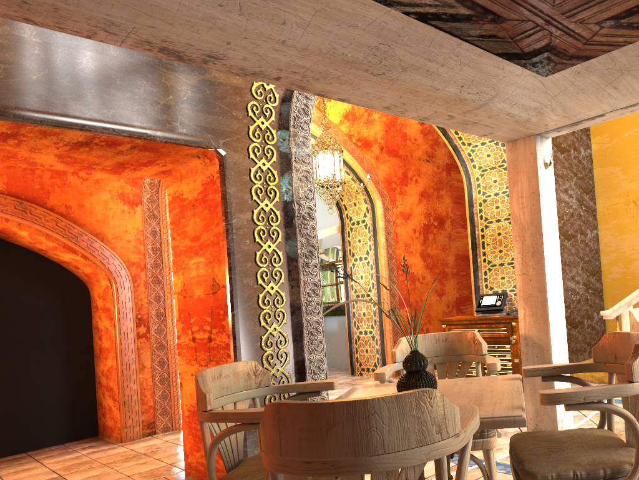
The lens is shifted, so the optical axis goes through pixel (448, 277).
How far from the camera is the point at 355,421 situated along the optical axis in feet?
5.01

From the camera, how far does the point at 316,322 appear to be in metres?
4.62

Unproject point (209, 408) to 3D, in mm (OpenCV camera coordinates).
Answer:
(-1084, 599, 2447)

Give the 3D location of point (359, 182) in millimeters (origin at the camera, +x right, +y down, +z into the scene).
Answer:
(-1614, -1714, 9510)

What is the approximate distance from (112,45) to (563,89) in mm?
3089

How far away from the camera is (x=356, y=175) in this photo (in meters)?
9.41

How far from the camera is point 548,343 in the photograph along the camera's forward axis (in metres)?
3.61

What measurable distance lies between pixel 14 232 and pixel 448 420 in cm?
649

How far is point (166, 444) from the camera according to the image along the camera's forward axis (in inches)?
238

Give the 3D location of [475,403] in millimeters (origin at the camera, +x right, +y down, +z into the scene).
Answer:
(135, 558, 2372)

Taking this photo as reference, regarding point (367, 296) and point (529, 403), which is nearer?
point (529, 403)

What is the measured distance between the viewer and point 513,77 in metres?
2.80

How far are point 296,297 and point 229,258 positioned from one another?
66 cm

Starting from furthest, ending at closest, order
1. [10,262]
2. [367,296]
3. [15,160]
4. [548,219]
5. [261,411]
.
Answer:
[367,296] > [10,262] > [15,160] > [548,219] > [261,411]

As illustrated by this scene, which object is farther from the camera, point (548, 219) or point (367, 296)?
point (367, 296)

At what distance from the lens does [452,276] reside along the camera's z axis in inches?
431

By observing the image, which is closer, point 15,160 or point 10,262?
point 15,160

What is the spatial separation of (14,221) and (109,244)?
3.03 feet

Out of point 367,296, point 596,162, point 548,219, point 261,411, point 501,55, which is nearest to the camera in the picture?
point 261,411

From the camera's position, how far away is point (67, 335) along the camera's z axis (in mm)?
6678

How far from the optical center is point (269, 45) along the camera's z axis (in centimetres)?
205

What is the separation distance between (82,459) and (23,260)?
2.55 metres

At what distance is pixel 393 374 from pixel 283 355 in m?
5.17
